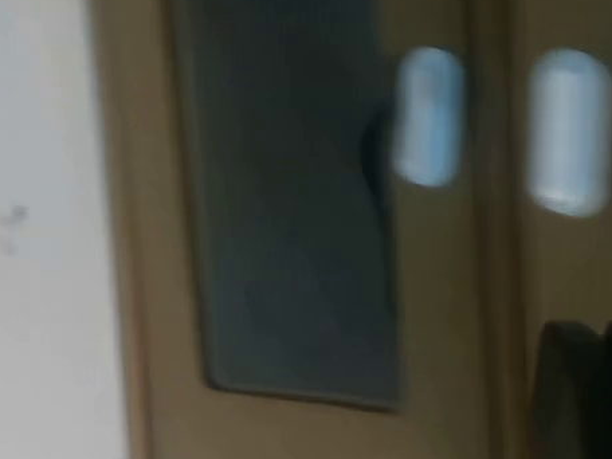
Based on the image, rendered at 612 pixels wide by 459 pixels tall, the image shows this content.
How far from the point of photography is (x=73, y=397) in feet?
0.926

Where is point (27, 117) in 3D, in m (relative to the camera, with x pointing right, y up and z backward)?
(-0.091, 0.037, -0.264)

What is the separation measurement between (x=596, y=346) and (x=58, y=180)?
0.212m

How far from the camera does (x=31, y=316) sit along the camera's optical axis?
26.5 cm

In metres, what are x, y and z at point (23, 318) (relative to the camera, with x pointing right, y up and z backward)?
(-0.092, -0.029, -0.262)

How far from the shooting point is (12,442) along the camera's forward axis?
0.261 meters

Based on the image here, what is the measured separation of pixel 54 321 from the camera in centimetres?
27.4

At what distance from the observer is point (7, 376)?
25.9 cm

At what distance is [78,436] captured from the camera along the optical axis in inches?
11.19

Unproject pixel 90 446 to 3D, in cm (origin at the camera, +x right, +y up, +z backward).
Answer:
(-7.7, -7.7, -28.9)

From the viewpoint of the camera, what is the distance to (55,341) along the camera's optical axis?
0.274 m

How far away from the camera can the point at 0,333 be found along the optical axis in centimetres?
25.4

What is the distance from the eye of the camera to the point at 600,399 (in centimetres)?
9.0
